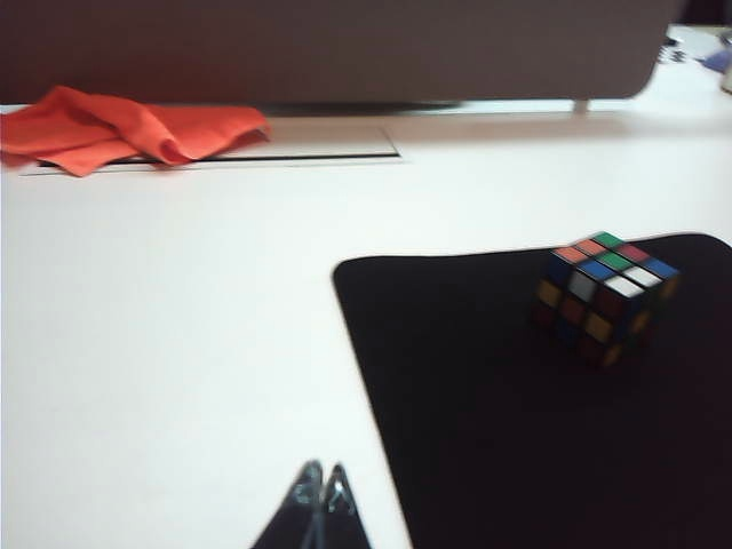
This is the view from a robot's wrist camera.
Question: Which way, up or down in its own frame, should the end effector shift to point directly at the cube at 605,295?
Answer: Move down.

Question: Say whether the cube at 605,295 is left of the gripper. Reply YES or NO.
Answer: NO

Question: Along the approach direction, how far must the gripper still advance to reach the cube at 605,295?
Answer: Looks like 20.0 cm.

